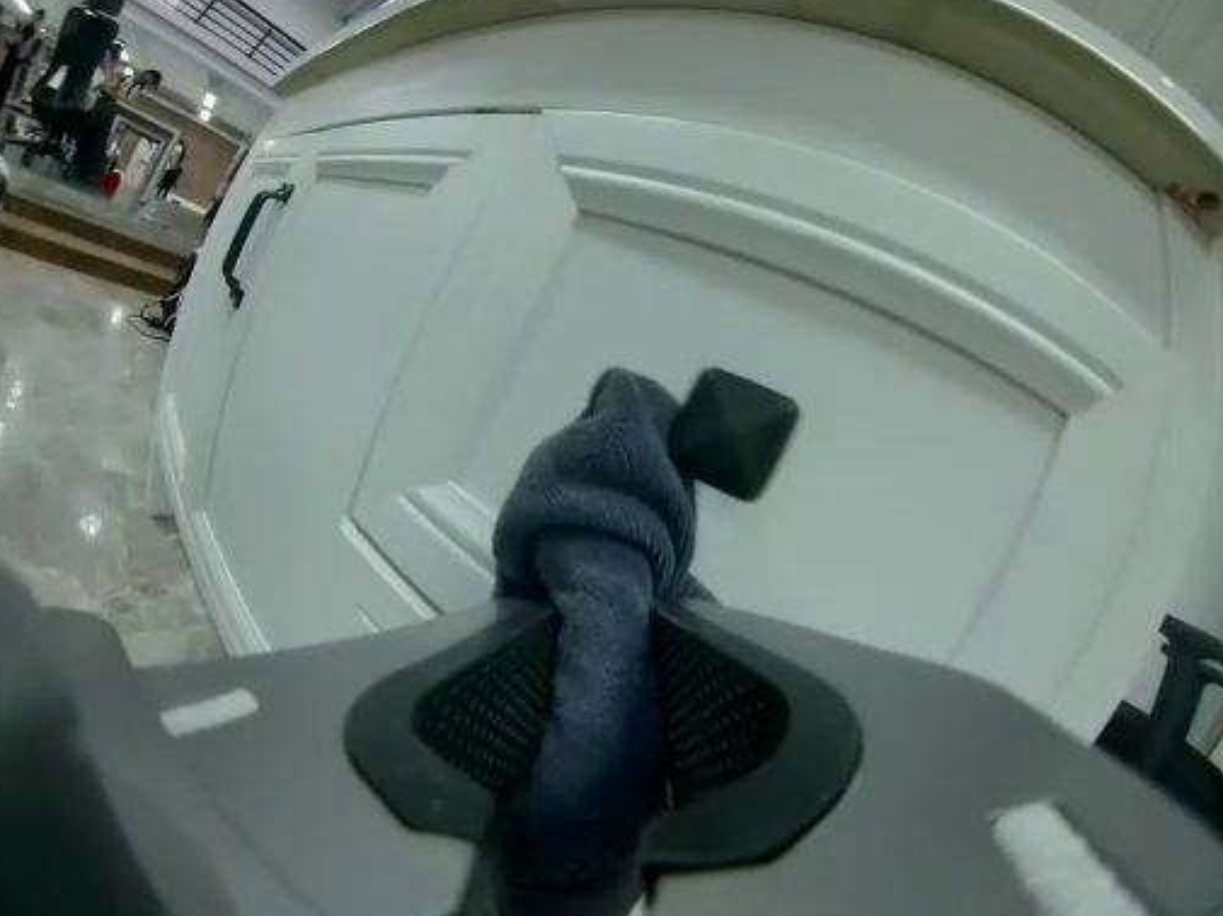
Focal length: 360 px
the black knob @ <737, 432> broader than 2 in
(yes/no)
no
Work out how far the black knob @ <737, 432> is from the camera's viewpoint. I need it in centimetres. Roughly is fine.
That's 9 cm.
